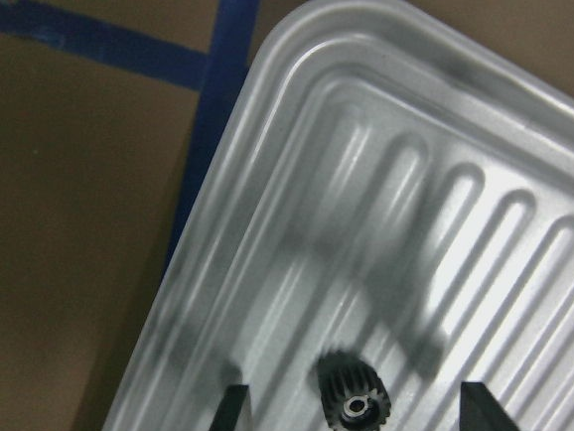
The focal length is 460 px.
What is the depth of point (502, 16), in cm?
12.8
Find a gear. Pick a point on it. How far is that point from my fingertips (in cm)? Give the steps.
Where the fingertips would meet: pixel (353, 403), depth ~ 16.0 cm
Gear: pixel (356, 403), depth ~ 15.2 cm
Ahead = object depth - fingertip depth = 15.2 - 16.0 = -0.8 cm
Right of the fingertips ~ 0.0 cm
Down from the fingertips ~ -0.3 cm
Straight-line distance = sqrt(ahead**2 + right**2 + down**2) = sqrt((-0.8)**2 + 0.0**2 + (-0.3)**2) = 0.9 cm
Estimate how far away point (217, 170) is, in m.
0.129
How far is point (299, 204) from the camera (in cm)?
13.6
